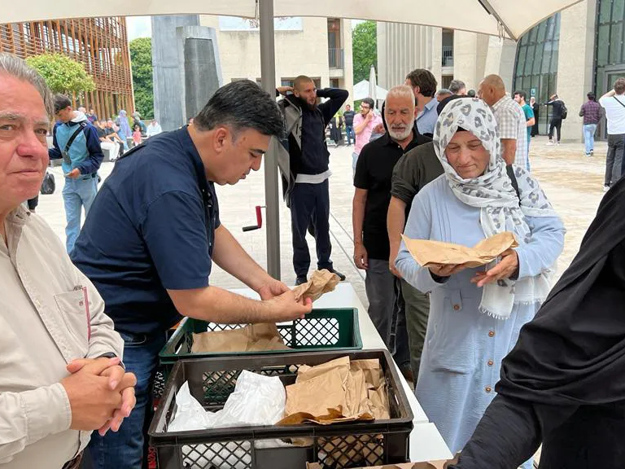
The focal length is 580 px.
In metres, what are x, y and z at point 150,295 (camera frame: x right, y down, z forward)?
(-0.52, 0.20, 1.90)

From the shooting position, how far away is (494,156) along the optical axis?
229cm

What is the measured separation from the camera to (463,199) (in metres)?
2.28

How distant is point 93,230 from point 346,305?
1.30 meters

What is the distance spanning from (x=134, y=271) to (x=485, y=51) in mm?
32238

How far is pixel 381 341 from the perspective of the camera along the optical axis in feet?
7.60

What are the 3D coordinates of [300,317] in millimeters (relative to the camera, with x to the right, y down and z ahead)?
(-40, 289, 2021)

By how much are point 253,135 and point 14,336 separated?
1023 mm

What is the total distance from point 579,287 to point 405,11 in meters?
2.88

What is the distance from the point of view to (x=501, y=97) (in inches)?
240

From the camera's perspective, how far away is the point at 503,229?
88.1 inches

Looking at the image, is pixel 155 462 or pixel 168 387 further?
pixel 155 462

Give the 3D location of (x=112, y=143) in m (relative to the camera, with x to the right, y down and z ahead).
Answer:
(-6.95, -3.17, 20.55)

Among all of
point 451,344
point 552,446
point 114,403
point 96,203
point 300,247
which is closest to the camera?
point 114,403

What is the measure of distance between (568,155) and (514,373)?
17.9 meters

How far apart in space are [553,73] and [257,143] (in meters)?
27.7

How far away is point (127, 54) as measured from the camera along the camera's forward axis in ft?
212

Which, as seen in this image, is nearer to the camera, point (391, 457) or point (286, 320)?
point (391, 457)

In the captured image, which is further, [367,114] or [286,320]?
[367,114]

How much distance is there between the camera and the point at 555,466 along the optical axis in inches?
59.2

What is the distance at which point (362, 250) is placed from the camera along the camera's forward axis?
151 inches

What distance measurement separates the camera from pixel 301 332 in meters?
2.25

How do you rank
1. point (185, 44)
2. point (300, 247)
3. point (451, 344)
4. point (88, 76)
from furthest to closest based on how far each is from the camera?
point (88, 76) > point (185, 44) > point (300, 247) > point (451, 344)
